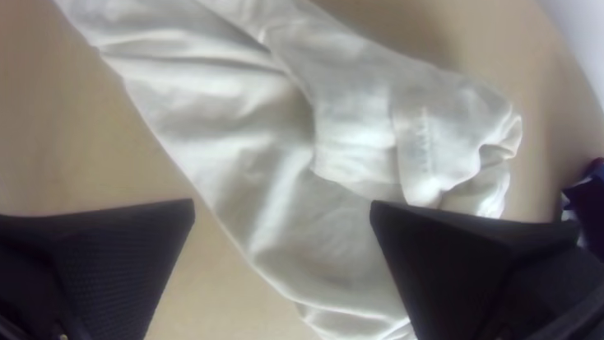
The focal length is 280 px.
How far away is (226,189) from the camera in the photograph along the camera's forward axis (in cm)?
18.9

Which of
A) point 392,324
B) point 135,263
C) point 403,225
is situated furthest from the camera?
point 392,324

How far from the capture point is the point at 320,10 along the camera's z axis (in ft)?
0.593

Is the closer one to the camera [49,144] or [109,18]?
[109,18]

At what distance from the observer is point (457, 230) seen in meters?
0.061

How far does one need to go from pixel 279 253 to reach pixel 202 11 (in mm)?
174

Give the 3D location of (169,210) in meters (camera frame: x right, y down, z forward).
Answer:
(-0.042, 0.014, 0.083)

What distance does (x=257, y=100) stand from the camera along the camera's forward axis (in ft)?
0.564

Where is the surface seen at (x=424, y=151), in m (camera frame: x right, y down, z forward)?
(0.063, -0.008, 0.137)

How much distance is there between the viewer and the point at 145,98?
17.8 centimetres

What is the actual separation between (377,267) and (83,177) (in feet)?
0.776

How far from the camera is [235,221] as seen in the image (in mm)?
186

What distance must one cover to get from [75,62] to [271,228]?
0.229 meters

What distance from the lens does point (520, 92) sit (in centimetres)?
19.0

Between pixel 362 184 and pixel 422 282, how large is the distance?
9.2 cm

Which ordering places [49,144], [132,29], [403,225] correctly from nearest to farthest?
[403,225] → [132,29] → [49,144]

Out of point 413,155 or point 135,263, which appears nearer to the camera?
point 135,263

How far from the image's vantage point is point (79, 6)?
5.93 inches

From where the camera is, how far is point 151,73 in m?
0.168

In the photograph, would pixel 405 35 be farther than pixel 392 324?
Yes

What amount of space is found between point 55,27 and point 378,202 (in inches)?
13.00

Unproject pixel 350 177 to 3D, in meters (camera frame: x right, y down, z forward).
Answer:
(0.027, 0.004, 0.158)

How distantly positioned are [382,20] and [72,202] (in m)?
0.302
